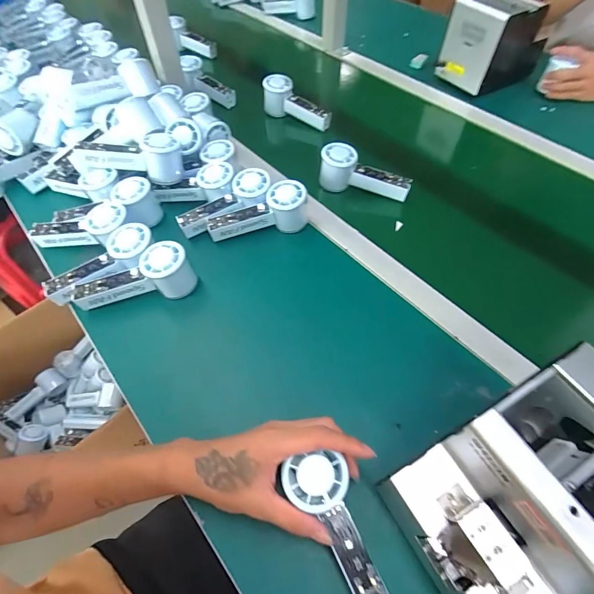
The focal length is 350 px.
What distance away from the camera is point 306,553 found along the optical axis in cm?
32.5

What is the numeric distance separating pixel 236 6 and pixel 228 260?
1.02m

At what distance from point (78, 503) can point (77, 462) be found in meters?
0.04

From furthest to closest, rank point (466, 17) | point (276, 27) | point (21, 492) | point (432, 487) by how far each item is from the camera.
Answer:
point (276, 27) > point (466, 17) > point (21, 492) > point (432, 487)

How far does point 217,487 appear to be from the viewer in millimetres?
298

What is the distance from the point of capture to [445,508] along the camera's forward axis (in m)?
0.27

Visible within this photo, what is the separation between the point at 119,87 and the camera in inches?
23.19

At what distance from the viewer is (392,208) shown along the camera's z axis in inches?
23.33

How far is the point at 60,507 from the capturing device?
0.32m

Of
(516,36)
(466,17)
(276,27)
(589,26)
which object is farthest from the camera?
(276,27)

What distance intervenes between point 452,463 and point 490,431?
0.212 feet

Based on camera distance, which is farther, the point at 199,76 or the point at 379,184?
the point at 199,76

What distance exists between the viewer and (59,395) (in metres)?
0.94

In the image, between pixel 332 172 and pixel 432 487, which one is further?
pixel 332 172

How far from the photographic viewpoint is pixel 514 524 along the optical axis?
0.26m

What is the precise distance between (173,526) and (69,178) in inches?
21.70

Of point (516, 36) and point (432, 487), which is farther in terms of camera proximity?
point (516, 36)

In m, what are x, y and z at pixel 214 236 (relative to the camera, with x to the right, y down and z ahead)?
(-0.123, -0.091, 0.522)

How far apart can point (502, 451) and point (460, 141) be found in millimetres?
763

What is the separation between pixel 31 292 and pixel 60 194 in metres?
0.82

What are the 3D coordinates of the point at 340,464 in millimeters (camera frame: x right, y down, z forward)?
(39, 148, 308)

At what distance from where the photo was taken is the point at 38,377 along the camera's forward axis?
3.035ft

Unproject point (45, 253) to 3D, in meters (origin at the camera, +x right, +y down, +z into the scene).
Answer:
(-0.384, -0.066, 0.533)
